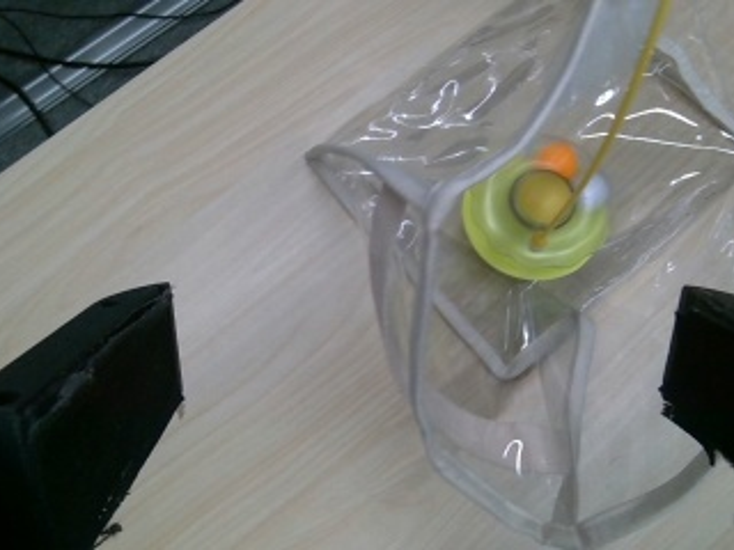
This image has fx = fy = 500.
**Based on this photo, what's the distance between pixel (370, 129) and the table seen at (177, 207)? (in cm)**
My estimate is 14.7 cm.

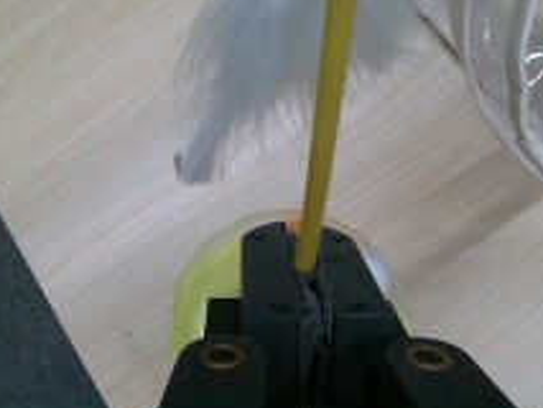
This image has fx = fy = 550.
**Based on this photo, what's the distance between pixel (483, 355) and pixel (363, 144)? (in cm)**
My estimate is 13.6 cm.

